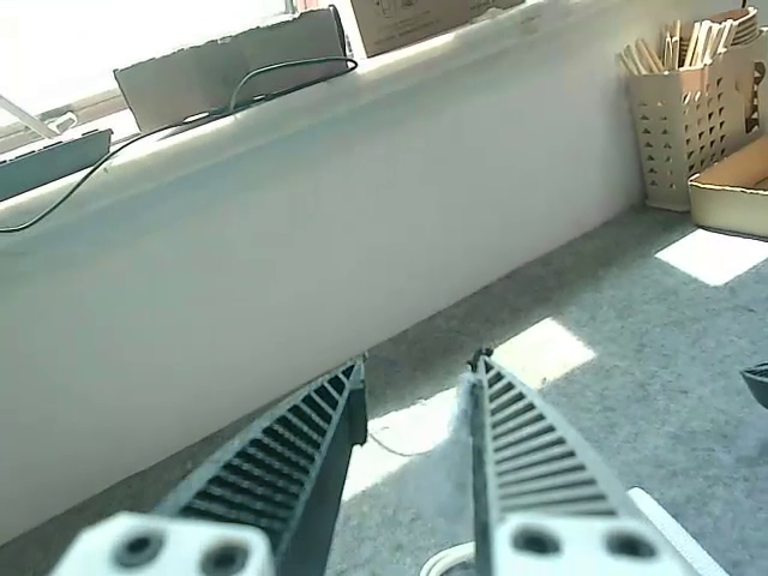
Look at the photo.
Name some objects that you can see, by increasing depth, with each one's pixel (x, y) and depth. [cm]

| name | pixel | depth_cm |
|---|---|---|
| black plastic part | [283, 477] | 9.2 |
| black plastic part | [29, 171] | 39.8 |
| gray cardboard box | [167, 90] | 43.5 |
| brown cardboard box | [732, 195] | 53.0 |
| beige perforated plastic basket | [687, 120] | 59.3 |

